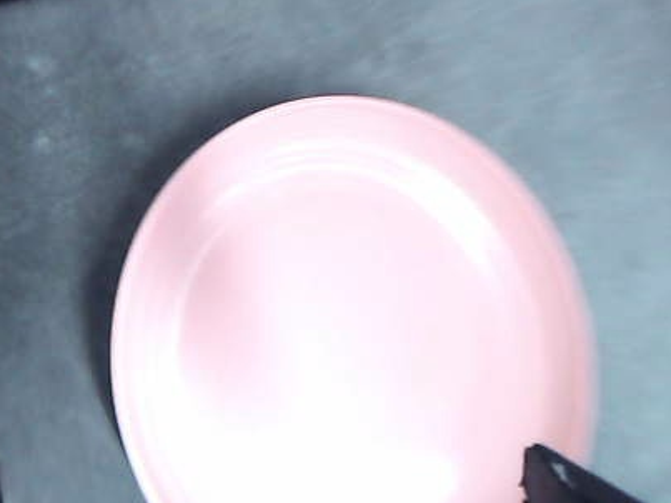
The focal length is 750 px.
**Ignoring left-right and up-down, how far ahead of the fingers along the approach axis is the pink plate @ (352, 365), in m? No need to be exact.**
0.17 meters

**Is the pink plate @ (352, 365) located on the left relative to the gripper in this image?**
No

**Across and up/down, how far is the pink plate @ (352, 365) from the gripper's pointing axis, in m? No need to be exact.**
0.04 meters right; 0.07 meters down

